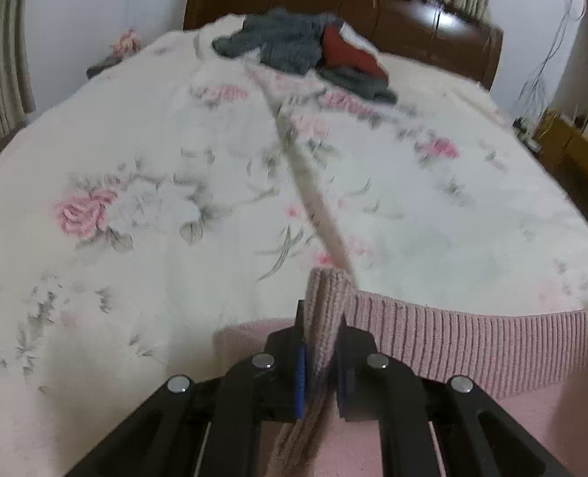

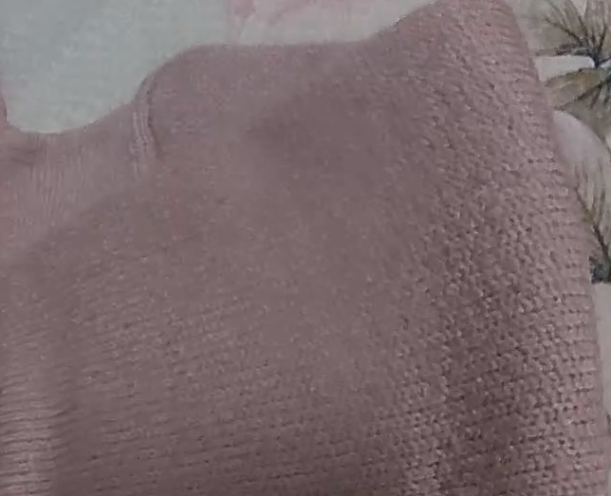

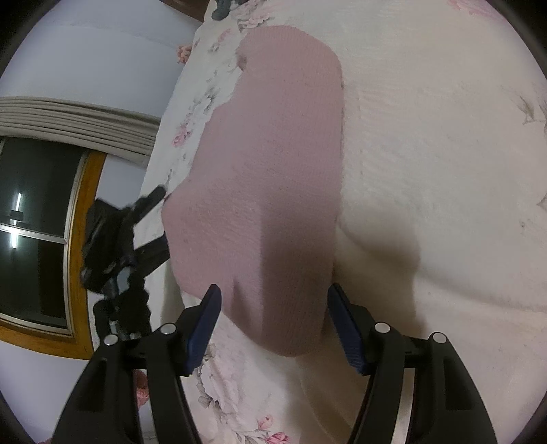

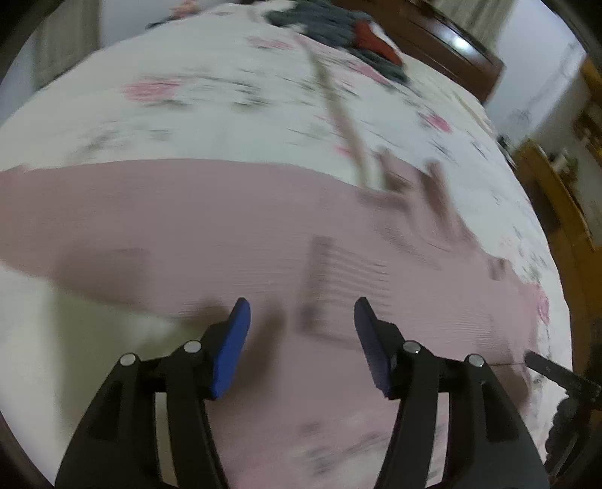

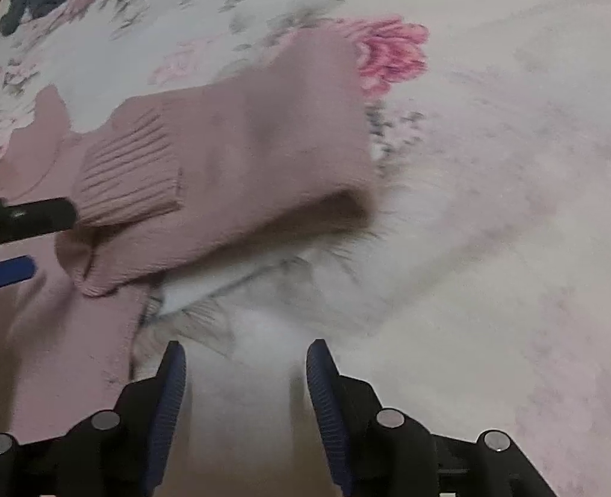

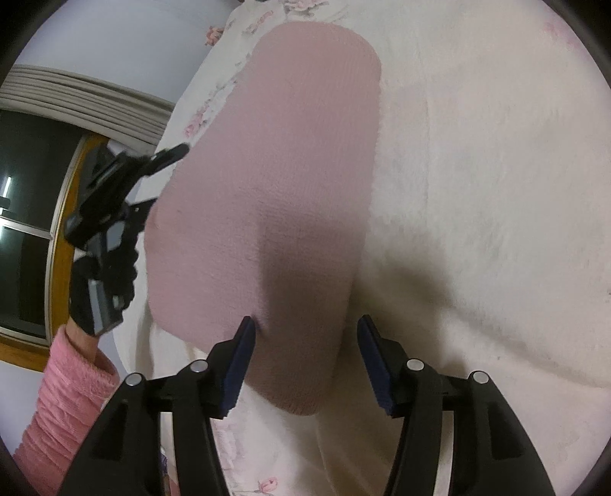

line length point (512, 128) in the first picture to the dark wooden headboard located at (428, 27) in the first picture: 85.8 cm
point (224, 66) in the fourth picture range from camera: 32.5 cm
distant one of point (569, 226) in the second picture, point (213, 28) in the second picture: Point (213, 28) in the second picture
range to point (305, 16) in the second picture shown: 19.5 cm
